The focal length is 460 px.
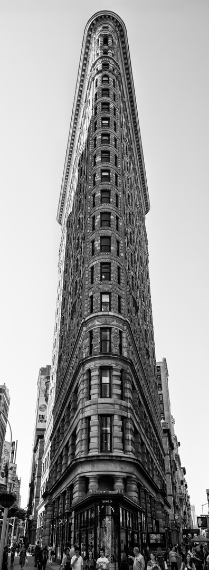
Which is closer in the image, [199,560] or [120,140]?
[199,560]

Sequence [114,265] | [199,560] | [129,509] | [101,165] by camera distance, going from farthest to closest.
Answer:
[101,165] → [114,265] → [129,509] → [199,560]

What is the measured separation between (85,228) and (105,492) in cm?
2962

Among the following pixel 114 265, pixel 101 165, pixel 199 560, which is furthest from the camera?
pixel 101 165

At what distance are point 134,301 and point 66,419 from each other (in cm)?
1782

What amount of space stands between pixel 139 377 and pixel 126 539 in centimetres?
2041

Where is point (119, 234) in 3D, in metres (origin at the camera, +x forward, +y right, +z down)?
(50.41, 1.58, -5.55)

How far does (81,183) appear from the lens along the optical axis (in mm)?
69500

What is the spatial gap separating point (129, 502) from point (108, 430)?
5.56m

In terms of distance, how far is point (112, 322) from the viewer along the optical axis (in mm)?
43188

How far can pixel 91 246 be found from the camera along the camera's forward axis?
4950 centimetres

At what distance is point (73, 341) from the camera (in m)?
54.3

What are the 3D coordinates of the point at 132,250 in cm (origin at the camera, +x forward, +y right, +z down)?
(6366, 381, -468)

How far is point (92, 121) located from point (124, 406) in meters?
42.0

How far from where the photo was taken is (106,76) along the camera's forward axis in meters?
69.8

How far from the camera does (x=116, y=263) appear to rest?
47.4m

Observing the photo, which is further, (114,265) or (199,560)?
(114,265)

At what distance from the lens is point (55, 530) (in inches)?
2100

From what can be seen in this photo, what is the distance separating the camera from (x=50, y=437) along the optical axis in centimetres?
7419

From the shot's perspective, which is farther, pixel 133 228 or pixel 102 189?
pixel 133 228

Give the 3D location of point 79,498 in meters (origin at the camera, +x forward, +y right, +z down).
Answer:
(35.12, -1.86, 16.21)

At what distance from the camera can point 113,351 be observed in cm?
4100

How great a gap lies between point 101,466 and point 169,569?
846 centimetres
